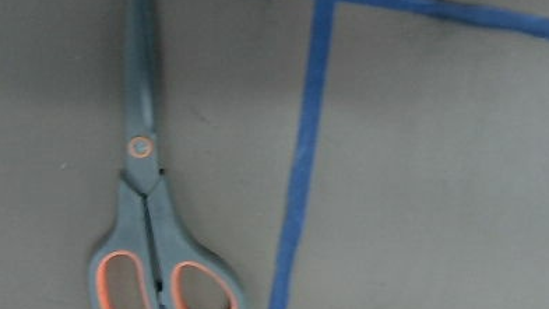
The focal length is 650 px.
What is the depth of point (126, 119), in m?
0.321
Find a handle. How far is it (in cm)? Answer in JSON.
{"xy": [122, 283], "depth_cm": 34.4}
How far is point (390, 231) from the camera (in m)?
0.344
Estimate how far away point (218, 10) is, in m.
0.307
